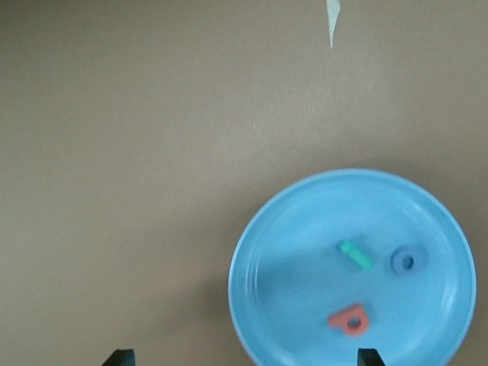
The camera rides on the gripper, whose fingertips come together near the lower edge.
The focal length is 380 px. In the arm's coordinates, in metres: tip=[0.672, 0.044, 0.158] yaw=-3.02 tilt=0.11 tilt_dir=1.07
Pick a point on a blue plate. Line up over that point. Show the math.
Blue plate: at (353, 261)
Going straight down, the gripper lands at: (271, 256)
Offset right in the image ≈ 0.069 m
Offset up in the image ≈ -0.005 m
Image right, in the arm's axes = (cos(yaw), sin(yaw)) = (cos(-3.02), sin(-3.02)) = (-0.993, -0.121)
Image up, in the arm's axes = (-sin(yaw), cos(yaw)) = (0.121, -0.993)
Move = offset right × image right + offset up × image up = 0.069 × (-0.993, -0.121) + (-0.005) × (0.121, -0.993) = (-0.069, -0.003) m
Goal = tip + move = (0.672, 0.044) + (-0.069, -0.003) = (0.603, 0.041) m
Length of the move = √((-0.069)² + (-0.003)²) = 0.069 m
Lined up before the move (within 0.02 m)? 0.069 ≥ 0.02, so no
